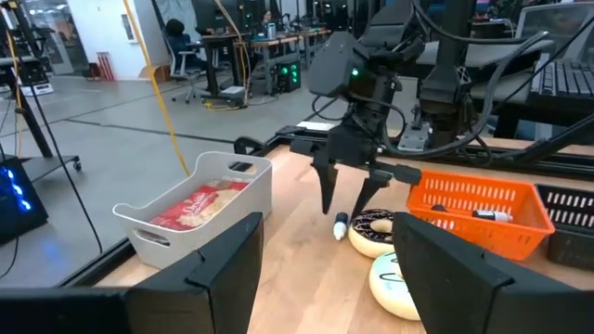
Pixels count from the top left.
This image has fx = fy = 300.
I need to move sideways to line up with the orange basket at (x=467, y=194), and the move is nine inches to the right.
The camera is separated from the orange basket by seventeen inches.
